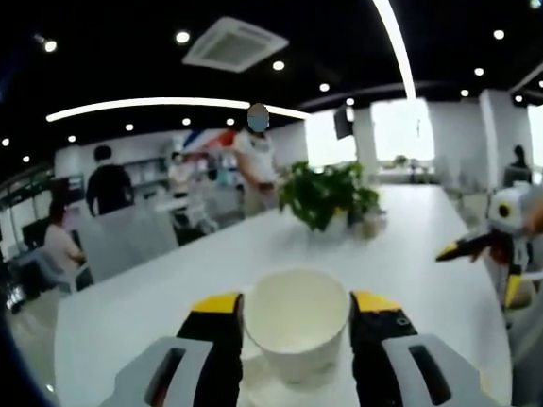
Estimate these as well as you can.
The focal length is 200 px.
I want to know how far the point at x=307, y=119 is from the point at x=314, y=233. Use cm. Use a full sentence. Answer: distance from the point at x=307, y=119 to the point at x=314, y=233 is roughly 574.8 cm
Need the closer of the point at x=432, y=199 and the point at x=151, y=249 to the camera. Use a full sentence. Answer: In this photo, of the point at x=432, y=199 and the point at x=151, y=249, the one closer to the camera is the point at x=151, y=249.
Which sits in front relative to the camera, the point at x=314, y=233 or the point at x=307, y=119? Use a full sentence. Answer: Between the point at x=314, y=233 and the point at x=307, y=119, the one more in the foreground is the point at x=314, y=233.
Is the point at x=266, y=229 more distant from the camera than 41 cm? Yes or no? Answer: Yes
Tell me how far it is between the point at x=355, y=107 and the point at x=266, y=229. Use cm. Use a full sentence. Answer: Between the point at x=355, y=107 and the point at x=266, y=229, the distance is 525.8 cm.
